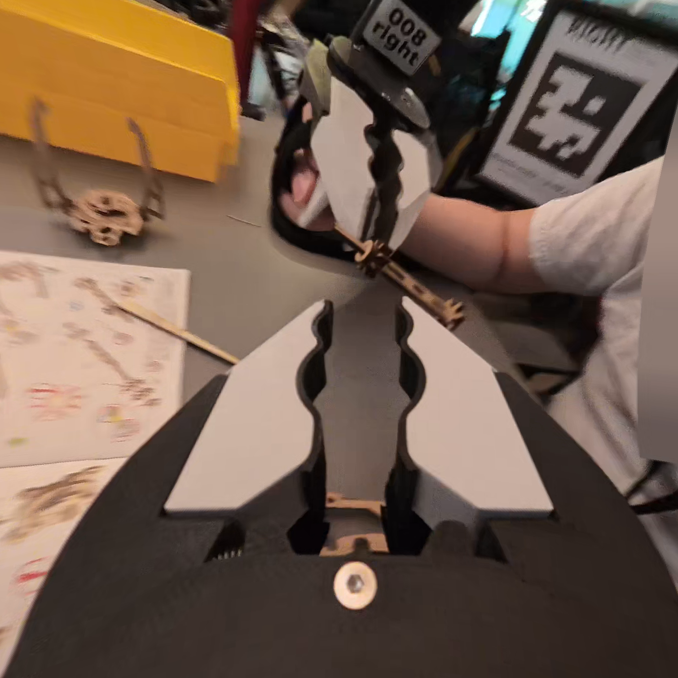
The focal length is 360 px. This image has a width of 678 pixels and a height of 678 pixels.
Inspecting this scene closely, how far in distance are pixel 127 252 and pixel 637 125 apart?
0.730m

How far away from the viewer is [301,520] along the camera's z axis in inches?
7.29

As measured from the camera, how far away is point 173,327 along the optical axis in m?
0.246

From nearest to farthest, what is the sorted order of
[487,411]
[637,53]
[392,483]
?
[487,411], [392,483], [637,53]

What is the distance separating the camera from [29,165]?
12.92 inches

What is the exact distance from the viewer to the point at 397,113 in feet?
0.669

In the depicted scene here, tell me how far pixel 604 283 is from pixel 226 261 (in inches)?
14.53

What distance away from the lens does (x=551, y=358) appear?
564 millimetres

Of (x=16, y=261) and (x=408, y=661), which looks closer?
(x=408, y=661)

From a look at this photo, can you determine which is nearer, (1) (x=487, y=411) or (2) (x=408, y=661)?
(2) (x=408, y=661)

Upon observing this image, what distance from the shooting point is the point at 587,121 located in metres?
0.569

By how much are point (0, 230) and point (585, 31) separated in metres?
0.780

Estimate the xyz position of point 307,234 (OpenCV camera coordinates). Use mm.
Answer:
(-28, -103, 359)

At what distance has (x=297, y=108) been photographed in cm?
22.5

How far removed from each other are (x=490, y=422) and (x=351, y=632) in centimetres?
4.9

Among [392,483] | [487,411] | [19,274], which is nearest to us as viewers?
[487,411]

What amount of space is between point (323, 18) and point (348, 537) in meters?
1.965

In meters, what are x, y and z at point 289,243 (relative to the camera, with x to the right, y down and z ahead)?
(-0.047, -0.096, 0.369)

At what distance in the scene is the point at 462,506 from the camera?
6.3 centimetres

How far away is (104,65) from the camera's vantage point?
0.313m

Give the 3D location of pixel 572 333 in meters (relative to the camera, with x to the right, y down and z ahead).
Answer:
(1.270, -0.027, 1.847)

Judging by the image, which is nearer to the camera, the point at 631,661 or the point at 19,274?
the point at 631,661

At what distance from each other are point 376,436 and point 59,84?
38.9cm
